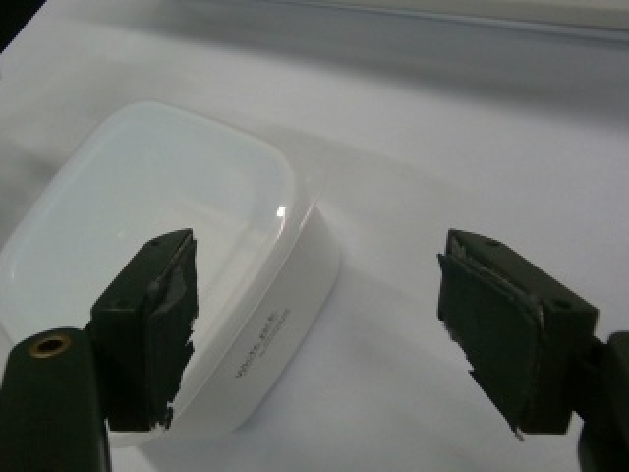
the depth at pixel [411, 89]? Tell me briefly.

The distance between the lens and pixel [411, 89] is 0.217 m.

What's the spatial distance between the lidded white plastic container at [162, 207] and the white table at [496, 148]? Use a full sentence.

Going straight from the lidded white plastic container at [162, 207] to the white table at [496, 148] covers 0.140 m.

How far away from the viewer does the white table at [496, 148] sit? Use a full sentence.

The z-distance from the camera to the white table at [496, 148] is 0.187 m.

I'd like the distance from the camera to the lidded white plastic container at [162, 207]. Use a full sentence.

Relative to the camera, the lidded white plastic container at [162, 207] sits at a depth of 0.153 m.

Need the farther of pixel [225, 345] and pixel [415, 168] from the camera. Use a full sentence.

Of pixel [225, 345] and pixel [415, 168], the more distant from the viewpoint is pixel [415, 168].

Depth-wise, pixel [215, 122] or pixel [571, 87]: which comes first? Use a full sentence.

Checking pixel [215, 122] against pixel [571, 87], the one with less depth is pixel [215, 122].

